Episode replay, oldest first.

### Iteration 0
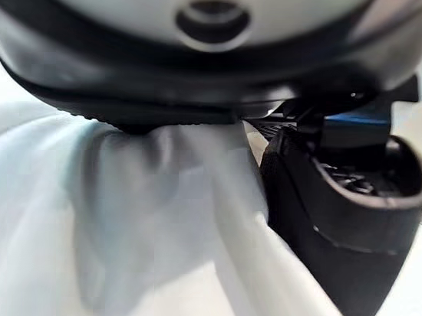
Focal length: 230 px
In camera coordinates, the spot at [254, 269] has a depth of 58 mm.
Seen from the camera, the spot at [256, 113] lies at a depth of 63 mm.
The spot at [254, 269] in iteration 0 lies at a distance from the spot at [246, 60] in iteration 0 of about 50 mm.
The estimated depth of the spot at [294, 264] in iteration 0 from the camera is 54 mm.

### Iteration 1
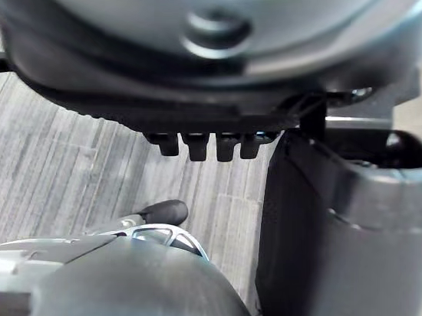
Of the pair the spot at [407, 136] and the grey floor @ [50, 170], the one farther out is the grey floor @ [50, 170].
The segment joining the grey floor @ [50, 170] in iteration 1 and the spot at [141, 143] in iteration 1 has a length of 207 mm.
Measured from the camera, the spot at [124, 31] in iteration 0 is 40 mm away.
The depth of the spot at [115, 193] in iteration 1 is 533 mm.
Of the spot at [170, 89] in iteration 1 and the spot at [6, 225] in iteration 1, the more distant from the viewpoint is the spot at [6, 225] in iteration 1.
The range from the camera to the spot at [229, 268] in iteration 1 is 547 mm.
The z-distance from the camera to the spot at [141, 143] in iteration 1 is 568 mm.
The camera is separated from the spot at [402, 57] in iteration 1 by 44 mm.
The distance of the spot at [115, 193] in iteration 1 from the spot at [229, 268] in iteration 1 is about 330 mm.
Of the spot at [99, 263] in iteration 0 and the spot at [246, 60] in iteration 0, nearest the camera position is the spot at [246, 60] in iteration 0.
